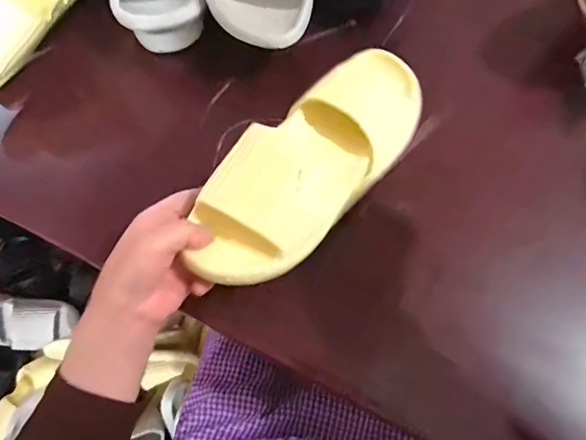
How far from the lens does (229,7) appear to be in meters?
0.42

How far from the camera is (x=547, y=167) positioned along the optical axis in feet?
1.65

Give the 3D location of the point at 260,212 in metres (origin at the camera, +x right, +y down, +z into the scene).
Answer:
(-0.026, -0.006, 0.336)

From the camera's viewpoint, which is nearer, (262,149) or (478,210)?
(262,149)

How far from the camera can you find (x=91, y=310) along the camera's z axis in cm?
31.2

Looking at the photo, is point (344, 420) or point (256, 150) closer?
point (256, 150)

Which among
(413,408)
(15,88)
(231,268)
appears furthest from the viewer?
(413,408)

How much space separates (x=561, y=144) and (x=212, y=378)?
0.53m

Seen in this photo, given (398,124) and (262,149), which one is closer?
(262,149)

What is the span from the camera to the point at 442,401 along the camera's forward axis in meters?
0.52

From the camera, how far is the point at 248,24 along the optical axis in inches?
16.64

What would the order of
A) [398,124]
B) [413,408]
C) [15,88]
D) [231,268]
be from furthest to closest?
[413,408] → [15,88] → [398,124] → [231,268]

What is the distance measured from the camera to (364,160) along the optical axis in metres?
0.37

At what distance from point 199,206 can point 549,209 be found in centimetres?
41.2

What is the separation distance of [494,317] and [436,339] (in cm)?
8.2

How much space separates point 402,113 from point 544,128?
0.733 ft

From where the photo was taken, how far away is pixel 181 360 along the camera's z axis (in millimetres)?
846

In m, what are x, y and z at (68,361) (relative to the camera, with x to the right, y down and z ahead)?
(-0.167, 0.105, 0.312)

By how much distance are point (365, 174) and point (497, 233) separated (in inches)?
10.49

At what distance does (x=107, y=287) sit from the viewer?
308mm

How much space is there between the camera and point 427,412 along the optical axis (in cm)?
52.3

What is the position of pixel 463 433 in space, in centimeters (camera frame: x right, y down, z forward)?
(20.0, 24.9, 48.6)

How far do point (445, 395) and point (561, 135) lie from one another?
34.6 cm
